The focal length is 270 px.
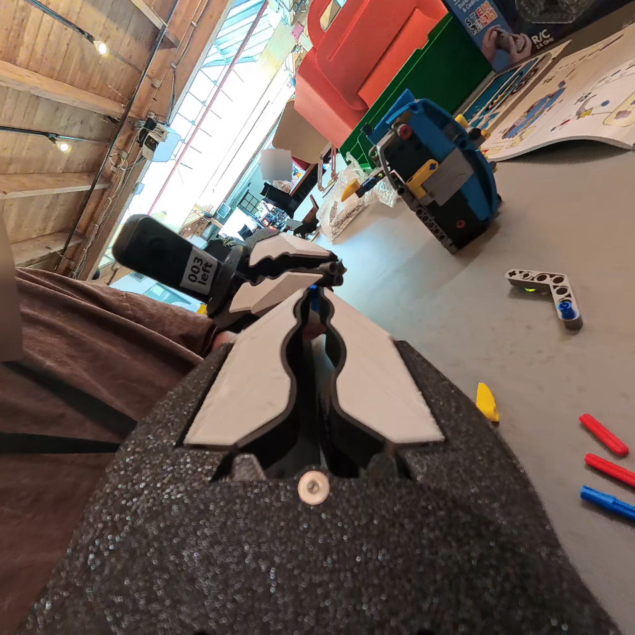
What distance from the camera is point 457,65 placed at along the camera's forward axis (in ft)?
1.404

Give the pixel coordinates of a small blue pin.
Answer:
(313, 291)

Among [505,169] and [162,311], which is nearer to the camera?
[505,169]

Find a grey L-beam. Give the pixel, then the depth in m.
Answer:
(546,288), 0.153 m

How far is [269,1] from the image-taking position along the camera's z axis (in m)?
4.704

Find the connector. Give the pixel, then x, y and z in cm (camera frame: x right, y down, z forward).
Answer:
(334, 273), at (0.9, -2.5, 14.9)

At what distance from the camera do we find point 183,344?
0.421m

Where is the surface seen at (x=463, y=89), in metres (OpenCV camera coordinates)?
(0.244, -0.382, 0.446)

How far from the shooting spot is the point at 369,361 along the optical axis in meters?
0.087

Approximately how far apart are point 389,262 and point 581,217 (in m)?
0.181

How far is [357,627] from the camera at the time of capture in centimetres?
3.7

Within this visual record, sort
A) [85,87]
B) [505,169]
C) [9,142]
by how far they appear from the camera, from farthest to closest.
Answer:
[85,87] → [9,142] → [505,169]

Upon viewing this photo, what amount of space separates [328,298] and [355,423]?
0.066 m

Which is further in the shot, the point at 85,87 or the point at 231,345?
the point at 85,87

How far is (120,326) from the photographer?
1.113ft

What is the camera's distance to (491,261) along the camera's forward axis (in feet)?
0.664

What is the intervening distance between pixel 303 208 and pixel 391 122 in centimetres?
143.0

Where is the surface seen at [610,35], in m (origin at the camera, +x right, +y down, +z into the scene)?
(0.271, -0.261, 0.247)

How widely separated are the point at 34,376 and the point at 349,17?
806 millimetres

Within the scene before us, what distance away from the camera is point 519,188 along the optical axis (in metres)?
0.224
